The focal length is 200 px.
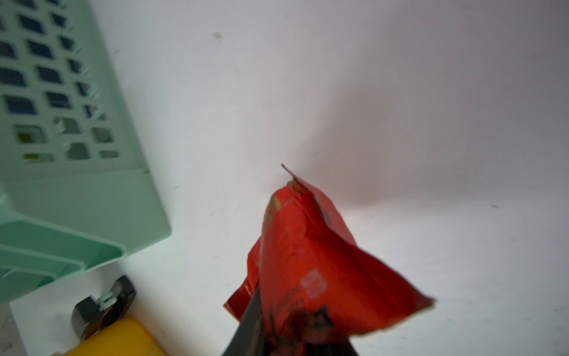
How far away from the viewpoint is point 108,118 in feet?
0.596

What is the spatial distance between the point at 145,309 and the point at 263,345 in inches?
9.95

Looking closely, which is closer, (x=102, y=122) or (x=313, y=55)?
(x=313, y=55)

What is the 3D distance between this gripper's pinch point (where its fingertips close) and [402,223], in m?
0.072

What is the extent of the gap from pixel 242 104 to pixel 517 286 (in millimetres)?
180

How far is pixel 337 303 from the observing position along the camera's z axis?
0.200 ft

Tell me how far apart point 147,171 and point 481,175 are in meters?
0.248

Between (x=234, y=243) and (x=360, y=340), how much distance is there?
4.37 inches

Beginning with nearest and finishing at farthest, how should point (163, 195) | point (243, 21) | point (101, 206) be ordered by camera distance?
point (243, 21) → point (101, 206) → point (163, 195)

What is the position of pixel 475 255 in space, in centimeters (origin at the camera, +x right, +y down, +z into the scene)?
(9.9, 3.7, 10.2)

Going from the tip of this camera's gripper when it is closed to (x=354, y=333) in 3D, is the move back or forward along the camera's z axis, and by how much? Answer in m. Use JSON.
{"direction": "back", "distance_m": 0.036}

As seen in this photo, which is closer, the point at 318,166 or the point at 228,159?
the point at 318,166

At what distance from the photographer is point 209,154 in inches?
6.25

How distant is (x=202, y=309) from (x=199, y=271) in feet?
0.127

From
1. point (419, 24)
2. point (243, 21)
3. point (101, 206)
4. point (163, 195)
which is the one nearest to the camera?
point (419, 24)

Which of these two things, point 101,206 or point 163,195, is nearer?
point 101,206

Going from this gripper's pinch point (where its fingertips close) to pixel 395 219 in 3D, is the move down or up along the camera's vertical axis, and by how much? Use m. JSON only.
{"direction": "up", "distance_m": 0.029}

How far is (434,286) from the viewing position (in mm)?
112

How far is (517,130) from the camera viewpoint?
89mm

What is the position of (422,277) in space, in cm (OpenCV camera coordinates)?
(7.9, 5.3, 11.3)

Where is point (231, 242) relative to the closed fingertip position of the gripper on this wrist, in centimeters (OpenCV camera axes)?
(-4.4, -0.1, 7.0)

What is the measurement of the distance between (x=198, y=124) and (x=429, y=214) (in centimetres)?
16.5

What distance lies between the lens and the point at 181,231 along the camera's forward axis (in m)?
0.188

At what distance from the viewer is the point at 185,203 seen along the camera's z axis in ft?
0.587

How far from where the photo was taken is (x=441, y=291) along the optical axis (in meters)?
0.111

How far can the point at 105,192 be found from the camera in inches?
6.45

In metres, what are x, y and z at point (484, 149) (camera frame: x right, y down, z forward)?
(0.095, -0.013, 0.094)
